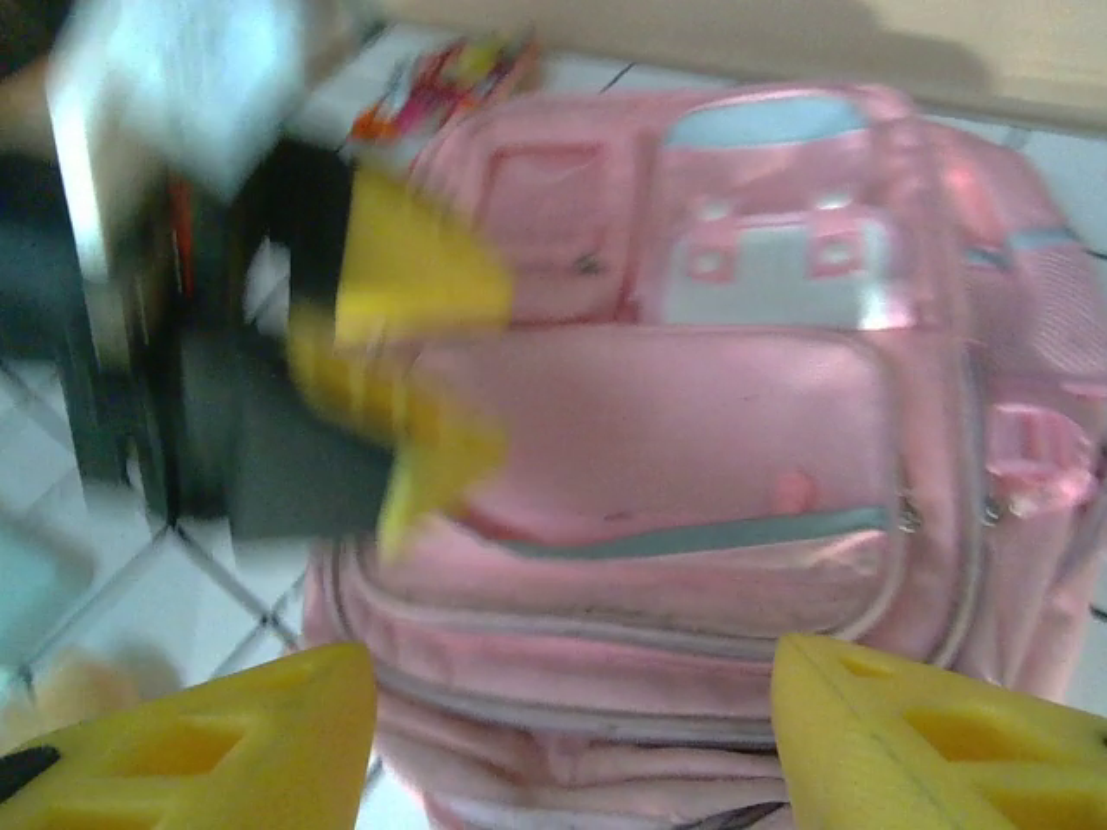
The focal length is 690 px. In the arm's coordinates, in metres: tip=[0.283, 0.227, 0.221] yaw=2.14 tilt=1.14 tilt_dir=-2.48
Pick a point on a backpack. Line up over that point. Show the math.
Backpack: at (793, 381)
Where the gripper would land: below the picture
Error right in the picture: about 0.072 m
Error up in the picture: about 0.165 m
Picture right, in the arm's axes = (cos(yaw), sin(yaw)) = (cos(2.14), sin(2.14)) = (-0.539, 0.842)
Picture up, in the arm's axes = (-sin(yaw), cos(yaw)) = (-0.842, -0.539)
Move = error right * picture right + error up * picture up = 0.072 * (-0.539, 0.842) + 0.165 * (-0.842, -0.539) = (-0.178, -0.028) m
Target = tip + move = (0.283, 0.227) + (-0.178, -0.028) = (0.105, 0.199) m
Distance to move = sqrt((-0.178)^2 + (-0.028)^2) = 0.180 m
Lined up to begin with (within 0.02 m)? 0.180 >= 0.02, so no
